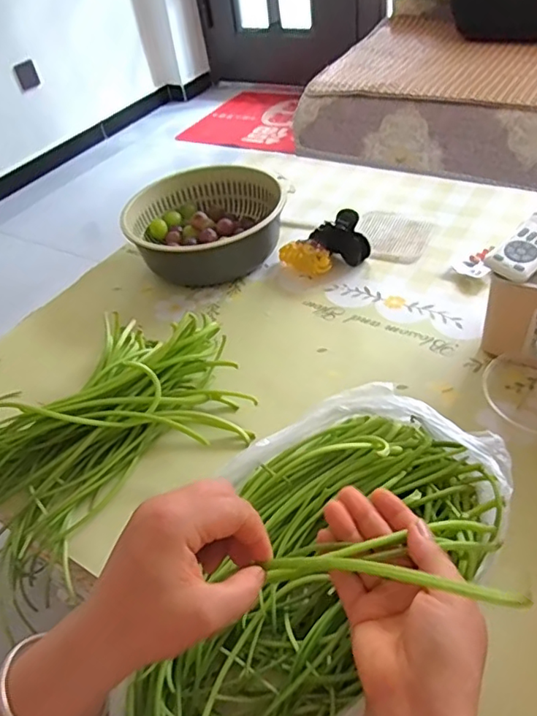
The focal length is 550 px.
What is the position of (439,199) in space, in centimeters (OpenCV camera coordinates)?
(26.0, -23.9, 84.9)

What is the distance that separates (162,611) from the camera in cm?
27.4

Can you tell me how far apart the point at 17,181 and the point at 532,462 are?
2359 mm

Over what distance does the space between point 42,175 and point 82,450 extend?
219.3 cm

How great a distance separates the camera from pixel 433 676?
0.273m

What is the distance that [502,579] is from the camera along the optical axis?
44.9 cm

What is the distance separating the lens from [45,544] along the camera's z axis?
49.1 centimetres

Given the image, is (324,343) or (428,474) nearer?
(428,474)

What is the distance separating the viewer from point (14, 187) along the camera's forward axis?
7.515 ft

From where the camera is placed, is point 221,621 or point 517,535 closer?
point 221,621

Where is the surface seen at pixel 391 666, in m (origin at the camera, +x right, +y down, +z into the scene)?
(0.067, 0.168, 0.286)

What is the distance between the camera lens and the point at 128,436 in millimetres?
557

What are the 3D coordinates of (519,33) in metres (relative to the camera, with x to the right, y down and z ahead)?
(0.679, -0.874, 1.538)

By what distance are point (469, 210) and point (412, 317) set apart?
0.833 ft

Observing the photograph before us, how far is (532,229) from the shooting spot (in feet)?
1.807

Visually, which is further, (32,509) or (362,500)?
(32,509)

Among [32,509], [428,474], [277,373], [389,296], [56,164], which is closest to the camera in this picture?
[428,474]

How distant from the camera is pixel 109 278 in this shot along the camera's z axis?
78.7 centimetres

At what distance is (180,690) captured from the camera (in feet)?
1.188

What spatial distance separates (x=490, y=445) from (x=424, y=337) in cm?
22.2

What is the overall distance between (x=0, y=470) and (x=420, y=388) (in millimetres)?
430

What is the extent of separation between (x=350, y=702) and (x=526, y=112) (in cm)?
124.3

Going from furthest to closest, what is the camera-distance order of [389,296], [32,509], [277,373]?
[389,296]
[277,373]
[32,509]
